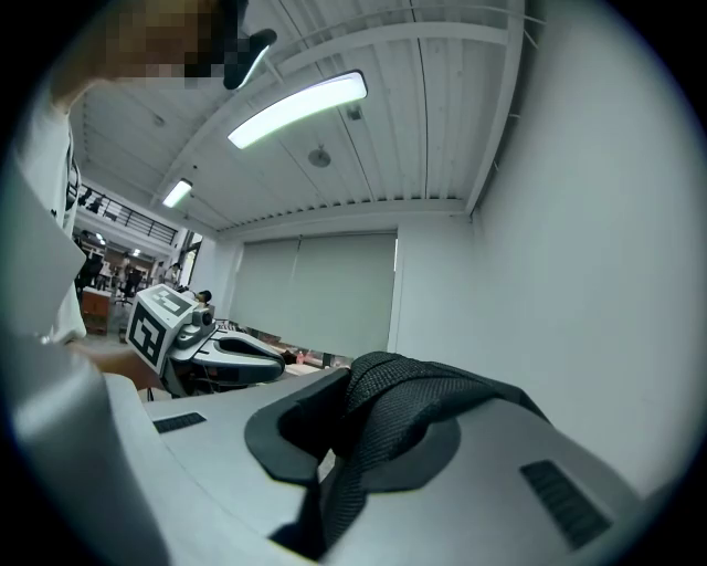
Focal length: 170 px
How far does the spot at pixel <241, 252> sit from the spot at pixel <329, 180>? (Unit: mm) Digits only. 3606
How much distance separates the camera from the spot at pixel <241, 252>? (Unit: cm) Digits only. 436.7
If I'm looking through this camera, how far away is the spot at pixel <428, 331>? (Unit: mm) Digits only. 2125
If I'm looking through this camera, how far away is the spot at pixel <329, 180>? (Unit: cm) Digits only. 243.0
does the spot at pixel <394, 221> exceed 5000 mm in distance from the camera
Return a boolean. False
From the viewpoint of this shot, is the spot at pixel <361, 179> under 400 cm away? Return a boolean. True
